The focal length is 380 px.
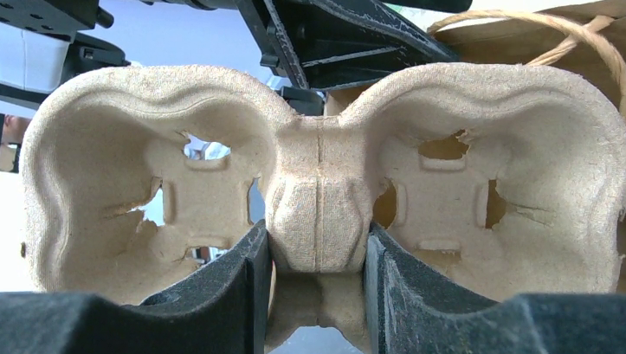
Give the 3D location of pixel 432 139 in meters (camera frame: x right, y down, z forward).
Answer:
(0.047, -0.015, 0.147)

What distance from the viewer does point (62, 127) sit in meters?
0.132

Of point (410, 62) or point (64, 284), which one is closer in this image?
point (64, 284)

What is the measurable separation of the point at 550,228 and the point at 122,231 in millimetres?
175

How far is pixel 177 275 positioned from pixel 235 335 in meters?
0.112

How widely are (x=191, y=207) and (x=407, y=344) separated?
0.427 ft

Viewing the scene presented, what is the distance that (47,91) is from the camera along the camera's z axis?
398mm

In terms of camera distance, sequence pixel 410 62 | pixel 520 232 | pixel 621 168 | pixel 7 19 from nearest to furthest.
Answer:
pixel 621 168
pixel 520 232
pixel 410 62
pixel 7 19

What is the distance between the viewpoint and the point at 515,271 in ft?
0.515

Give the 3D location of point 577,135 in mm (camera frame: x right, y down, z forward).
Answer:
(91, -14, 126)

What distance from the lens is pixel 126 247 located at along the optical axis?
6.55 inches

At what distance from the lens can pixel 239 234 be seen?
0.170m

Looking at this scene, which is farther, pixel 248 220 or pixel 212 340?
pixel 248 220

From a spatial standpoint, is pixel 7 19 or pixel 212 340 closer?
pixel 212 340

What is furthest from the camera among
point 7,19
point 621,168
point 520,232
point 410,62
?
point 7,19

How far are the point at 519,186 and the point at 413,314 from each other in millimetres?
118

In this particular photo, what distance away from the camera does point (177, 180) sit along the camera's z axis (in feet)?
0.559

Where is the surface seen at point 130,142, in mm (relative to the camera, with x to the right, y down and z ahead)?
(-74, -14, 155)

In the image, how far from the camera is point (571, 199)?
132 millimetres

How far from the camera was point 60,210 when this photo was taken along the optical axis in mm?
136

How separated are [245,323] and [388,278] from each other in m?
0.034

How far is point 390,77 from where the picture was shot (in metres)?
0.121

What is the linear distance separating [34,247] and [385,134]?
0.132 m
